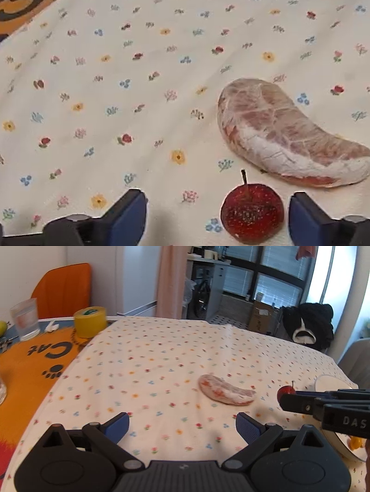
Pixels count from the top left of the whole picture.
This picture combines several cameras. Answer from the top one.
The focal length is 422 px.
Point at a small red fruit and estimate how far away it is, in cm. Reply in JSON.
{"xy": [252, 212], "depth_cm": 16.1}
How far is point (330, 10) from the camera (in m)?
0.285
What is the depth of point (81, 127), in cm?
23.8
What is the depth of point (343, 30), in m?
0.256
